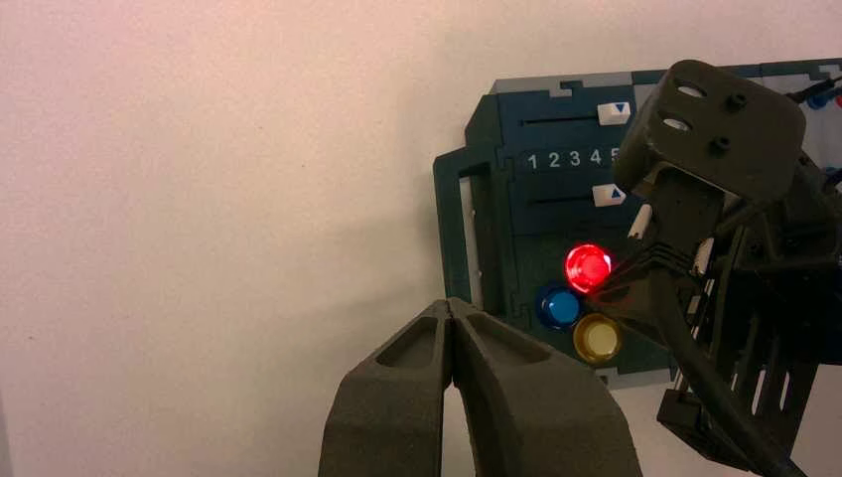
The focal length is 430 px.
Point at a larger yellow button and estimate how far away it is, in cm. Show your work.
Location: (597, 338)
Edge pixels: (597, 313), (597, 364)
Size in pixels = 364 - 313 = 51 px
Actual size ≈ 3.3 cm
Depth = focal length · actual size / size in pixels = 430 · 3.3 / 51 = 27.8 cm
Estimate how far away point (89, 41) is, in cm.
36.4
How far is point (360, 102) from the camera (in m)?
0.375
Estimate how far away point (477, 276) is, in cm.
33.1
